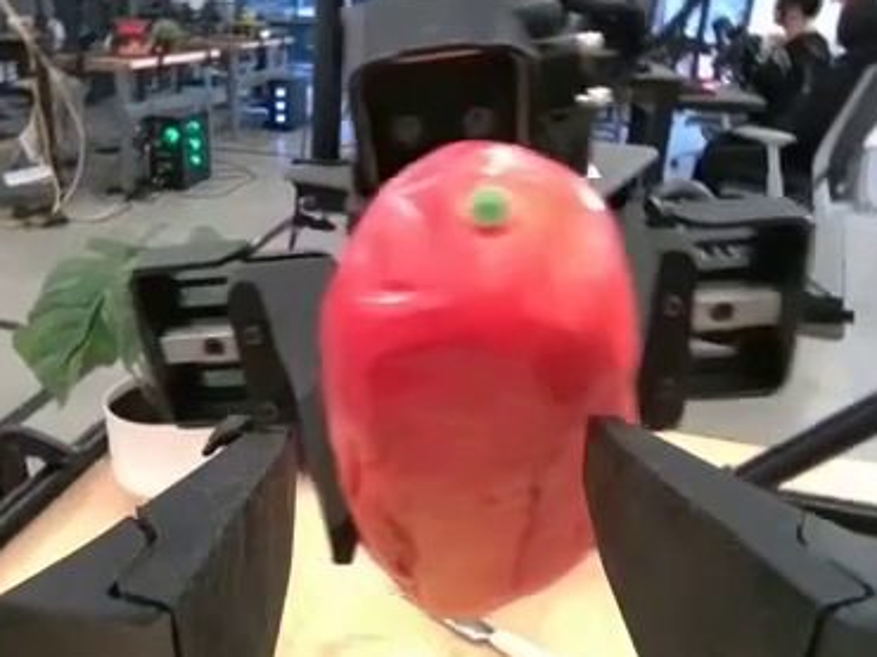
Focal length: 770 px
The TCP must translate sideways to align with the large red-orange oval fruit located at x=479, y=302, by 5 mm to the right.
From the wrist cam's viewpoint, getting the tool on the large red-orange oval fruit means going up.
